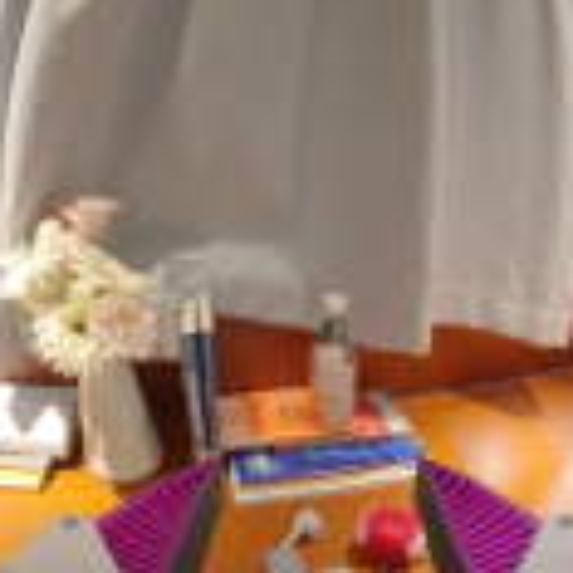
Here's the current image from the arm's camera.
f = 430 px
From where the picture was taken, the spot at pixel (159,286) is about 0.629 m away.
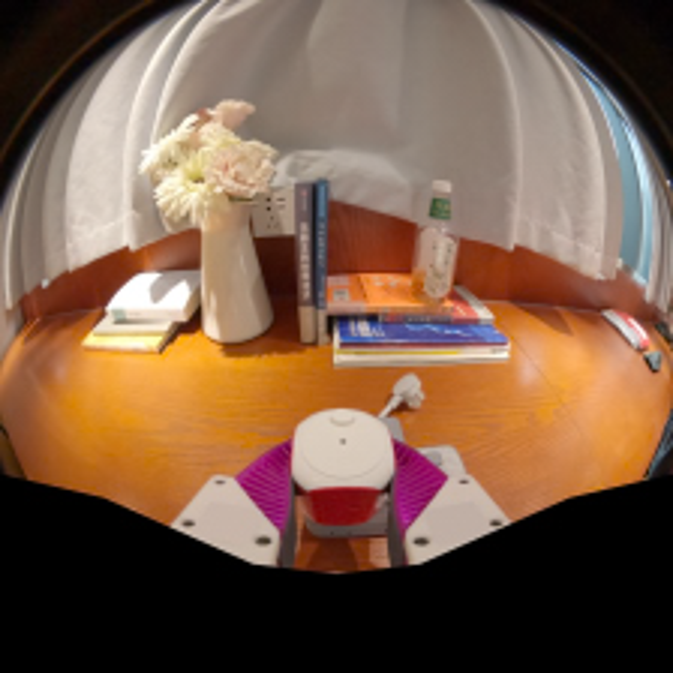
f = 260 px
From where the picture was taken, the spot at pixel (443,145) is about 0.349 m away.
